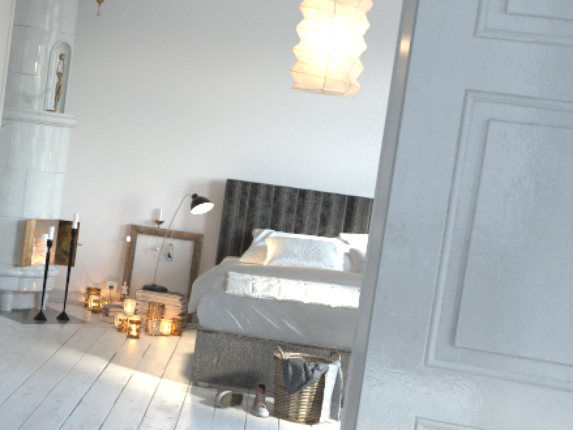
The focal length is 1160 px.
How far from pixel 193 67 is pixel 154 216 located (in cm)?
109

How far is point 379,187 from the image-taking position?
290 centimetres

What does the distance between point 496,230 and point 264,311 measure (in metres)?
3.61

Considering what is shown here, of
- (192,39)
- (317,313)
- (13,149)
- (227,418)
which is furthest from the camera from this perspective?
(192,39)

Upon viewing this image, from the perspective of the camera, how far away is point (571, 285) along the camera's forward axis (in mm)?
2518

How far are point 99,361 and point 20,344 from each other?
1.67ft

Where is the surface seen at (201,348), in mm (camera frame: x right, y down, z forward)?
(-447, 701, 6072)

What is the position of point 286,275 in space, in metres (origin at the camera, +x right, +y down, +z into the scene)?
(0.00, 0.35, 6.82)

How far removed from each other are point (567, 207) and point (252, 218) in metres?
5.62

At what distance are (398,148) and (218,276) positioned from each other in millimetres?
4238

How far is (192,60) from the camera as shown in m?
8.17

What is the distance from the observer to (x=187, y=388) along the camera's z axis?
6019 millimetres

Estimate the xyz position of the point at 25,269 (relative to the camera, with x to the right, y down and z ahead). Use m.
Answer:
(-1.72, 0.36, 7.52)

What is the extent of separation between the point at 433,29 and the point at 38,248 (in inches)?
220

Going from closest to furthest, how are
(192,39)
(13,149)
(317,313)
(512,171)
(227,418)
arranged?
(512,171)
(227,418)
(317,313)
(13,149)
(192,39)

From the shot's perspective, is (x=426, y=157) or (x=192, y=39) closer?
(x=426, y=157)

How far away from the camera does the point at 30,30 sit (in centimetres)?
743

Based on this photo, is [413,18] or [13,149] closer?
[413,18]

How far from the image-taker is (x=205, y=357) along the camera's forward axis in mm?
6076

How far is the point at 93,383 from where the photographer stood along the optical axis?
5.81 meters

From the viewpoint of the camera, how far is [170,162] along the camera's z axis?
821 cm

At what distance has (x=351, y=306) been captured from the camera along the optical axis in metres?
6.09
